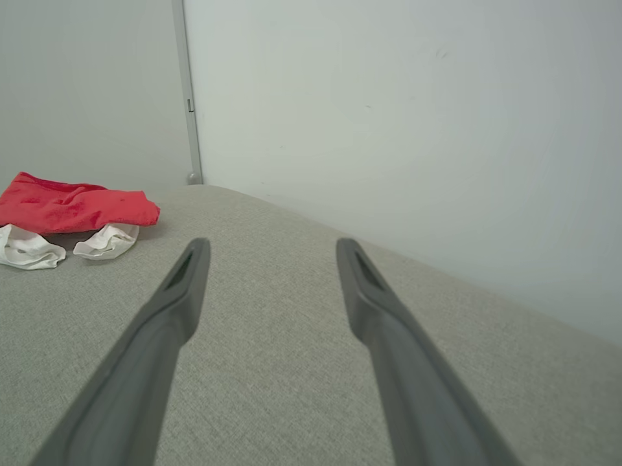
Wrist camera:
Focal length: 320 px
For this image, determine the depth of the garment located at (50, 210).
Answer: 14.6 inches
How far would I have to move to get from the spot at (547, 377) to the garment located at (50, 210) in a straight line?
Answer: 22.7 inches
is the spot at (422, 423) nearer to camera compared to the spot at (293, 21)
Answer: yes
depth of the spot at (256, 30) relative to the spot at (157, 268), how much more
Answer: 12.2 inches
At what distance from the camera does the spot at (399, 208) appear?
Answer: 24.6 inches
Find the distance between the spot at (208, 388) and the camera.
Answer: 9.6 inches
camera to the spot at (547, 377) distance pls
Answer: 11.6 inches
